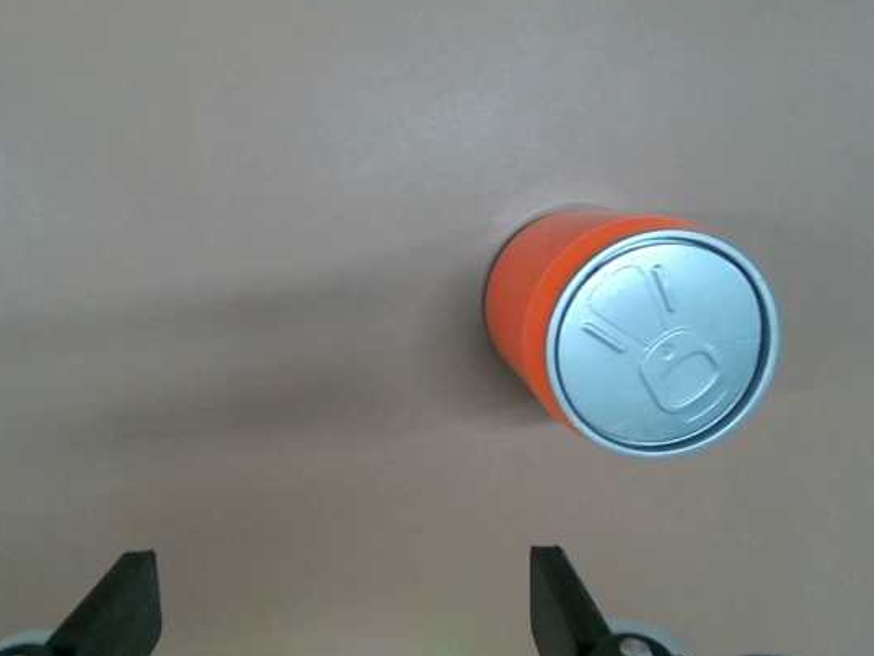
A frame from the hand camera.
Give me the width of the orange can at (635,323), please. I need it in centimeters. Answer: 16.1 cm
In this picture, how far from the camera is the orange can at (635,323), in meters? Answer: 0.434 m
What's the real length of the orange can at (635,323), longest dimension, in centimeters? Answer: 24.1 cm
